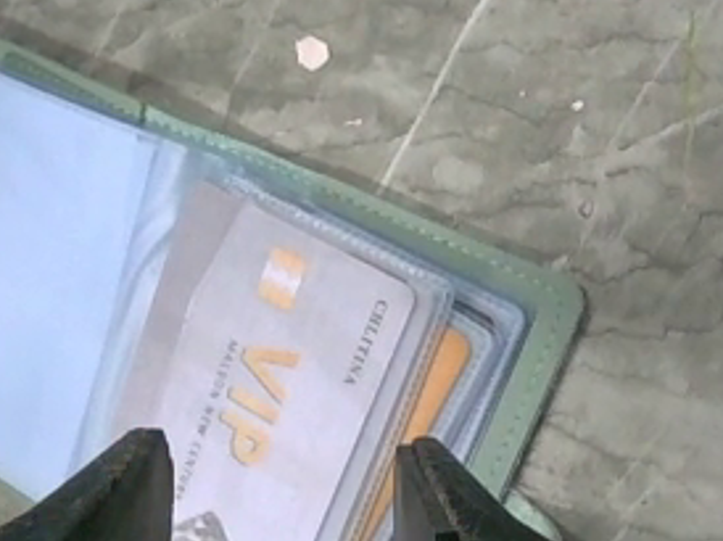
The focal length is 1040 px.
Say the depth of point (6,484).
A. 0.152 metres
B. 0.259 metres
C. 0.750 metres
D. 0.441 metres
Answer: B. 0.259 metres
Which is farther away in this picture, point (489,534) or point (713,273)?
A. point (713,273)
B. point (489,534)
Answer: A. point (713,273)
Tell me the distance from the viewpoint to point (164,19).
A. 0.147 metres
B. 0.227 metres
Answer: B. 0.227 metres
